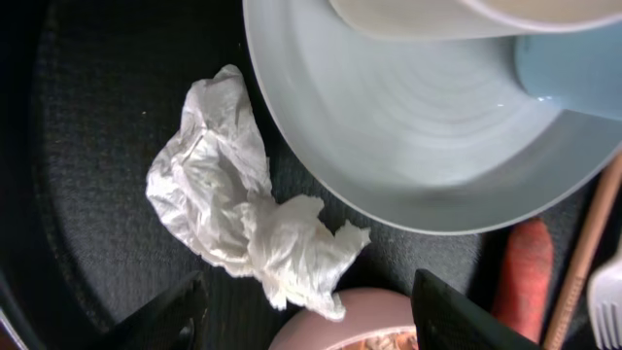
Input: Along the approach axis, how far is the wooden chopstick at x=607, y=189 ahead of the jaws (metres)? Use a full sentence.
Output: The along-axis distance from the fingertips to the wooden chopstick at x=607, y=189 works out to 0.080 m.
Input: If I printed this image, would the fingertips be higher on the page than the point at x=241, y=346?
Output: Yes.
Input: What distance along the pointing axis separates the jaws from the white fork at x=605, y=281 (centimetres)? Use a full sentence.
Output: In the pointing direction, the distance still to close between the jaws and the white fork at x=605, y=281 is 6.8 cm.
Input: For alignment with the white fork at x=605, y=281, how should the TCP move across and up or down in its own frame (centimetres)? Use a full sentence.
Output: The gripper should go 17.4 cm to the right and 6.5 cm down.
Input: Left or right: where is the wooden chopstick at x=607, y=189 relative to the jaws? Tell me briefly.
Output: The wooden chopstick at x=607, y=189 lies to the gripper's right.
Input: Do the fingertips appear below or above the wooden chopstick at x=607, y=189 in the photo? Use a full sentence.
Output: In the photo, the fingertips are below the wooden chopstick at x=607, y=189.
